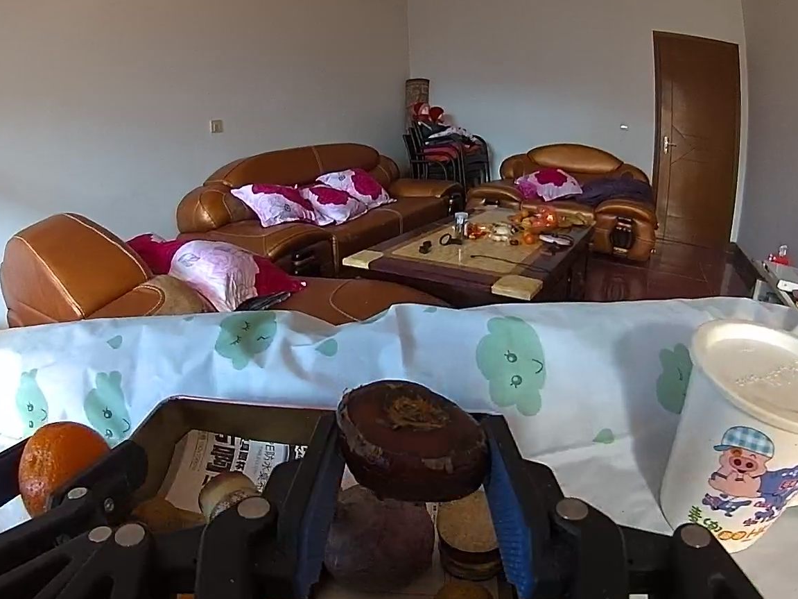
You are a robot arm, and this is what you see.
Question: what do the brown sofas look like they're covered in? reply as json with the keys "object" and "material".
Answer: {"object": "sofas", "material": "leather or faux leather"}

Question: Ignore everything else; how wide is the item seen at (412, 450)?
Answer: 3.7 cm.

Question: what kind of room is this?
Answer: it looks like a living room.

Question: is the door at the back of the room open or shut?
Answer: the door is shut.

